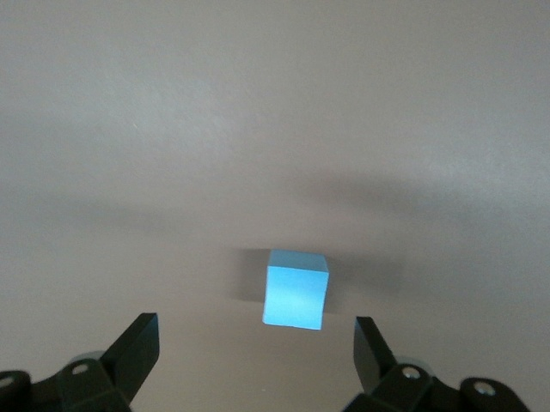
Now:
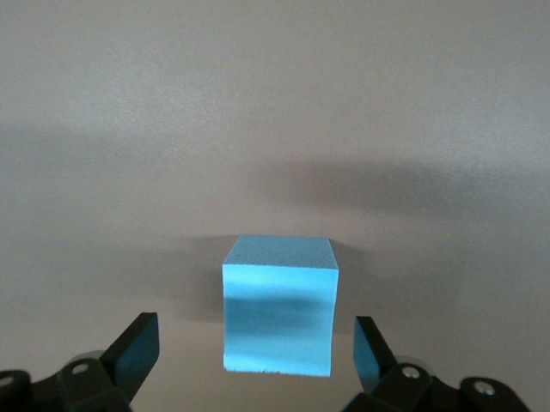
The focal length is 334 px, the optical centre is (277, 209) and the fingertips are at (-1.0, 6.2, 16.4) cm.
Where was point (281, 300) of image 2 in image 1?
[296, 287]
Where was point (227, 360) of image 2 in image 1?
[264, 318]
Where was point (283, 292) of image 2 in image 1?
[297, 283]
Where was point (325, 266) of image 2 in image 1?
[321, 271]
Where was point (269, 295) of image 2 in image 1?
[290, 285]
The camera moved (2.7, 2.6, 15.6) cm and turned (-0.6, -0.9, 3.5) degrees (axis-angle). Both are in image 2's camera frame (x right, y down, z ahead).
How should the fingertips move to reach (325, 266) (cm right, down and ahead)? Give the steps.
In image 1: (321, 271)
Lens distortion: small
With the camera's turn undone = (321, 271) rotated by (0.6, 0.9, -3.5) degrees = (330, 265)
Shift in x = 330 - 325 = 5 px, too small to triangulate
Estimated depth: about 16.8 cm
Right of the camera = (x - centre x) * depth / focal length = (325 - 277) * 16.8 / 334 = 2.4 cm
Down from the camera = (y - centre y) * depth / focal length = (266 - 209) * 16.8 / 334 = 2.9 cm
Offset = (right, down, depth) - fingertips = (2.4, 2.9, 16.8) - (-1.0, 6.2, 16.4) = (3.4, -3.3, 0.4) cm
Between the fingers? no
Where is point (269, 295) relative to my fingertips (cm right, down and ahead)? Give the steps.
In image 1: (290, 285)
Lens distortion: small
With the camera's turn undone = (290, 285) rotated by (0.6, 0.9, -3.5) degrees = (300, 280)
Shift in x = 300 - 269 = 31 px
Pixels from centre = 300 - 277 = 23 px
Depth = (focal length * move right - pixels from centre * move ahead) / shift = (334 * 2.7 - 23 * 15.6) / 31 = (901.8 - 358.8) / 31 = 543 / 31 = 17.5 cm
Right of the camera = (x - centre x) * depth / focal length = (269 - 277) * 17.5 / 334 = -0.4 cm
Down from the camera = (y - centre y) * depth / focal length = (295 - 209) * 17.5 / 334 = 4.5 cm
Offset = (right, down, depth) - fingertips = (-0.4, 4.5, 17.5) - (-1.0, 6.2, 16.4) = (0.6, -1.7, 1.1) cm
Between the fingers? maybe
